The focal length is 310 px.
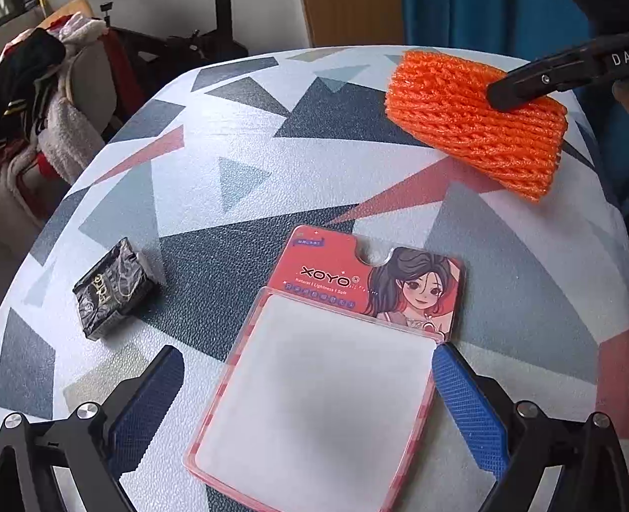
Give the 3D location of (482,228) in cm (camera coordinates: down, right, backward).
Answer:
(-1.7, 10.4, -17.1)

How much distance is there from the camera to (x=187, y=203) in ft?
0.740

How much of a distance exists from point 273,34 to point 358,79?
1.147 metres

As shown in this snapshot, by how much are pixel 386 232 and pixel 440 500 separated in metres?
0.150

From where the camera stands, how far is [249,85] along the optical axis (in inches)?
12.78

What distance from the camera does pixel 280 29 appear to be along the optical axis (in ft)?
3.536

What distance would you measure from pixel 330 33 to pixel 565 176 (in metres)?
0.812

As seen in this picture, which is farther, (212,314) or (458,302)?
(212,314)

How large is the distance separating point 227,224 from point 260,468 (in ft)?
0.502

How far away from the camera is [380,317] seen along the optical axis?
14.8cm

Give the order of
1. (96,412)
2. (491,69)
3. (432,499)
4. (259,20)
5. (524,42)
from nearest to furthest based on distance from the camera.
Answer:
(96,412) < (432,499) < (491,69) < (524,42) < (259,20)

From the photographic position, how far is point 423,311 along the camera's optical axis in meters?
0.145

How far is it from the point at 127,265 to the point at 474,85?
0.247m

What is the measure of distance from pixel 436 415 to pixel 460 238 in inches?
3.99

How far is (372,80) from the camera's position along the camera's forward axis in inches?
11.27

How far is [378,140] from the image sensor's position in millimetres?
229

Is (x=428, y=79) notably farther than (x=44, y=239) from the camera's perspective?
No

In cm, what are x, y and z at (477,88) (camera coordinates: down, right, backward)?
(-9.8, 9.7, -14.4)

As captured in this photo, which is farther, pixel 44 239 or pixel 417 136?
pixel 44 239

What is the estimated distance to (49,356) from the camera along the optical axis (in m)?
0.169

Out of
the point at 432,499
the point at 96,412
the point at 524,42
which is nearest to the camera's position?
the point at 96,412

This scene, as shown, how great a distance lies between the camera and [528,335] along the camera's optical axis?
0.433ft

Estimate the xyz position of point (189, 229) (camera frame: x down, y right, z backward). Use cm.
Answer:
(-1.9, -9.0, -21.0)
